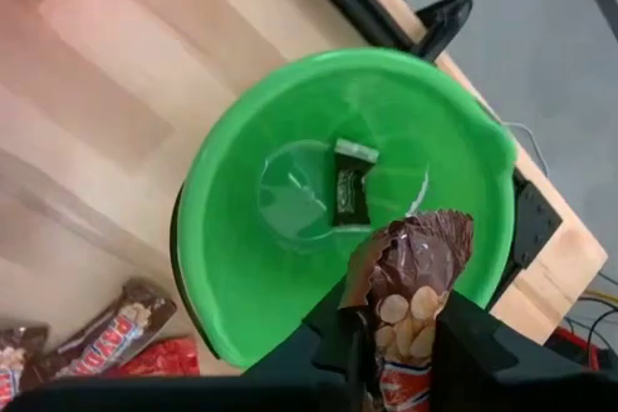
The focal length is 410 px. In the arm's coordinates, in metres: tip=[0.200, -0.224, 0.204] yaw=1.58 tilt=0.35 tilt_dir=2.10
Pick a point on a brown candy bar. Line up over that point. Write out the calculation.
Brown candy bar: pixel (407, 289)
Spot straight below the gripper: (289, 198)
Gap right in the picture ~ -0.008 m (as if seen from straight overhead; perspective puts the point's pixel right of the landing spot)
Gap up in the picture ~ 0.010 m (as if seen from straight overhead; perspective puts the point's pixel below the landing spot)
Picture right, in the arm's axes = (cos(yaw), sin(yaw)) = (cos(1.58), sin(1.58)) = (-0.009, 1.000)
Picture up, in the arm's axes = (-sin(yaw), cos(yaw)) = (-1.000, -0.009)
Move = gap right * picture right + gap up * picture up = -0.008 * (-0.009, 1.000) + 0.010 * (-1.000, -0.009) = (-0.010, -0.008) m
Goal = tip + move = (0.200, -0.224) + (-0.010, -0.008) = (0.190, -0.232) m
Distance to move = sqrt((-0.010)**2 + (-0.008)**2) = 0.013 m
Already lined up (within 0.02 m)? 0.013 < 0.02, so yes
